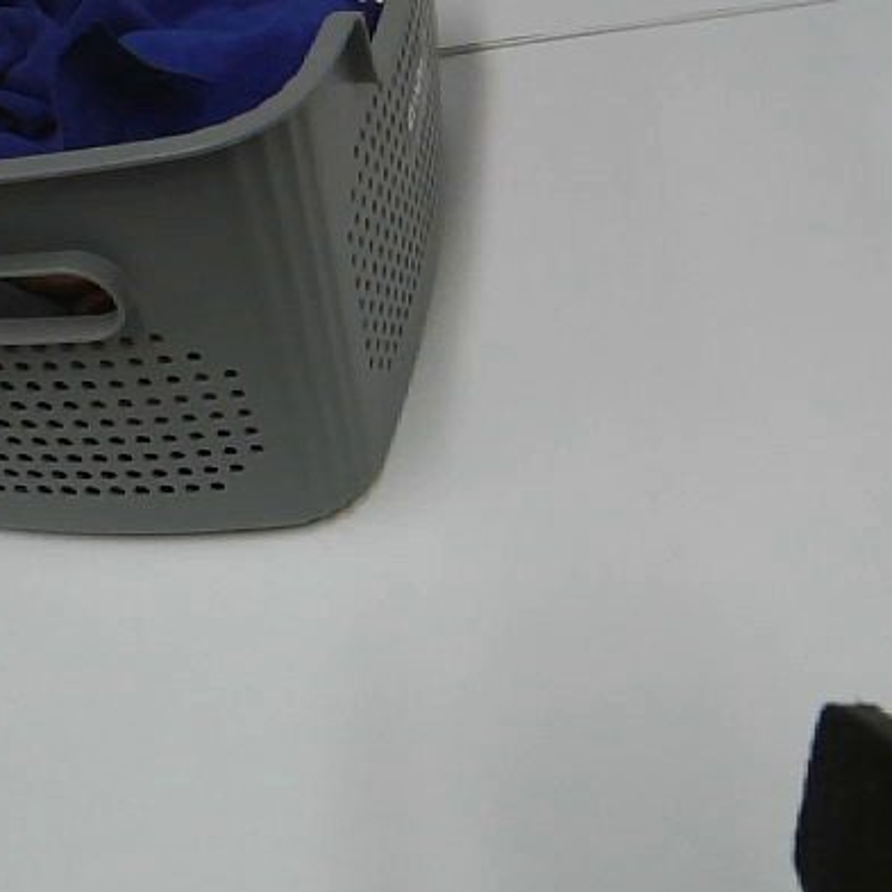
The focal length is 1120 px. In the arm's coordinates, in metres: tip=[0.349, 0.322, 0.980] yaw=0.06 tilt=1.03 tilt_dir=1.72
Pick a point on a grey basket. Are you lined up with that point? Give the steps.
Grey basket: pixel (214, 343)
Where the gripper would land, going straight down: below the picture
Offset right in the picture ≈ -0.072 m
Offset up in the picture ≈ 0.227 m
Picture right, in the arm's axes = (cos(yaw), sin(yaw)) = (cos(0.06), sin(0.06)) = (0.998, 0.060)
Picture up, in the arm's axes = (-sin(yaw), cos(yaw)) = (-0.060, 0.998)
Move = offset right · picture right + offset up · picture up = -0.072 · (0.998, 0.060) + 0.227 · (-0.060, 0.998) = (-0.085, 0.222) m
Goal = tip + move = (0.349, 0.322) + (-0.085, 0.222) = (0.264, 0.544) m
Length of the move = √((-0.085)² + 0.222²) = 0.238 m
Lined up (within 0.02 m)? 0.238 ≥ 0.02, so no
